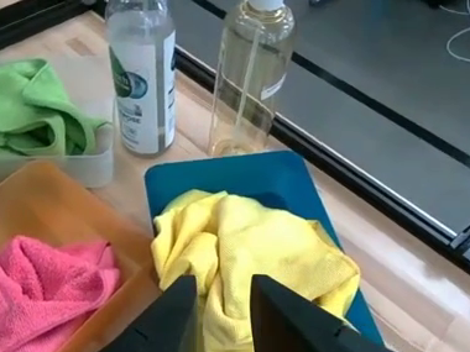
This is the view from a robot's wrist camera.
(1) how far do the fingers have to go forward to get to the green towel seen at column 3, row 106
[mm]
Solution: Roughly 379 millimetres.
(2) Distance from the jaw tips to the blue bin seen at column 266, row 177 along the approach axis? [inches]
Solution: Roughly 15.5 inches.
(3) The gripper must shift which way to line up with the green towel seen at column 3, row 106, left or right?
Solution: Left.
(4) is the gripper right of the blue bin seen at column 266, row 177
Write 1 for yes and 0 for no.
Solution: 0
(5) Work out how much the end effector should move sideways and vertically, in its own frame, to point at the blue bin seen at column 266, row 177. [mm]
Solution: 84 millimetres right, 66 millimetres down.
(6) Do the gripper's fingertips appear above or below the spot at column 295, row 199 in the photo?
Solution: Below.
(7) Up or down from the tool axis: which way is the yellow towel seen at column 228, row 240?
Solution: Down.
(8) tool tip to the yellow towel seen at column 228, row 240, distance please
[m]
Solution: Roughly 0.278 metres.
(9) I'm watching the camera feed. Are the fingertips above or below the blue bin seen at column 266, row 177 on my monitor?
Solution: Below.
